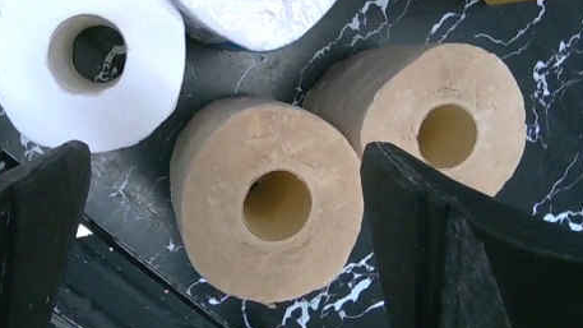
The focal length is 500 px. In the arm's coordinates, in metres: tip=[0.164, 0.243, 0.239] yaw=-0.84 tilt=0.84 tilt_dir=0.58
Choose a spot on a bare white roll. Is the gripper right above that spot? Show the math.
Bare white roll: at (86, 51)
Going straight down, the gripper lands at: (182, 101)
Error right in the image ≈ -0.068 m
Error up in the image ≈ 0.035 m
Image right, in the arm's axes = (cos(yaw), sin(yaw)) = (cos(-0.84), sin(-0.84)) = (0.667, -0.745)
Image up, in the arm's axes = (-sin(yaw), cos(yaw)) = (0.745, 0.667)
Move = error right · image right + error up · image up = -0.068 · (0.667, -0.745) + 0.035 · (0.745, 0.667) = (-0.019, 0.074) m
New position = tip + move = (0.164, 0.243) + (-0.019, 0.074) = (0.145, 0.317) m
Length of the move = √((-0.019)² + 0.074²) = 0.076 m
Lined up (within 0.02 m)? 0.076 ≥ 0.02, so no
